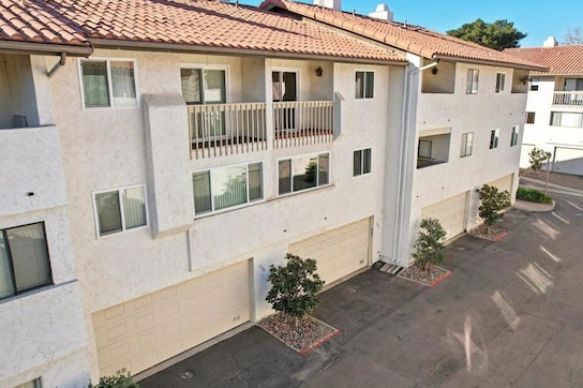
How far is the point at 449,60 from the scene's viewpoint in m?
16.5

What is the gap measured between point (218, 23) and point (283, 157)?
4.49 m

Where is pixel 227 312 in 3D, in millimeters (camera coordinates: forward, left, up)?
(13324, 2009, -3741)

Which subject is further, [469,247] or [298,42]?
[469,247]

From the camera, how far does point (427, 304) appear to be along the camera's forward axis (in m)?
15.3

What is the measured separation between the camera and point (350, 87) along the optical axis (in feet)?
50.3

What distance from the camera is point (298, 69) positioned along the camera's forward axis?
47.5 feet

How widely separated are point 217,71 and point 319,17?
24.4ft

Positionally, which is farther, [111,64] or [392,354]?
[392,354]

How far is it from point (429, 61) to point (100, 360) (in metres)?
15.0

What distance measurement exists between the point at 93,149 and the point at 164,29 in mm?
3466

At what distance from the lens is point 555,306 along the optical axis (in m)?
15.1

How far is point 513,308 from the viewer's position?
1502cm

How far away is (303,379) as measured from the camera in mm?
11260

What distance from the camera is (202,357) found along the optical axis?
12168mm

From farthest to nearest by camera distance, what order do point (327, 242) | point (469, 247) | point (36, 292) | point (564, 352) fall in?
point (469, 247), point (327, 242), point (564, 352), point (36, 292)

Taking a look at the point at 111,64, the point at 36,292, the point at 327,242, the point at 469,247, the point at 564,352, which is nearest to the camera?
the point at 36,292

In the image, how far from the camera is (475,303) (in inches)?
604

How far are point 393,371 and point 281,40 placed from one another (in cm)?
1027

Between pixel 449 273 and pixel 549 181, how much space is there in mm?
23205

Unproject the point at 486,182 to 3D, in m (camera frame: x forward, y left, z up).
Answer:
(23.91, -11.15, 0.64)

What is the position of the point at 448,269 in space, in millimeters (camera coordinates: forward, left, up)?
(18381, -6921, -3328)
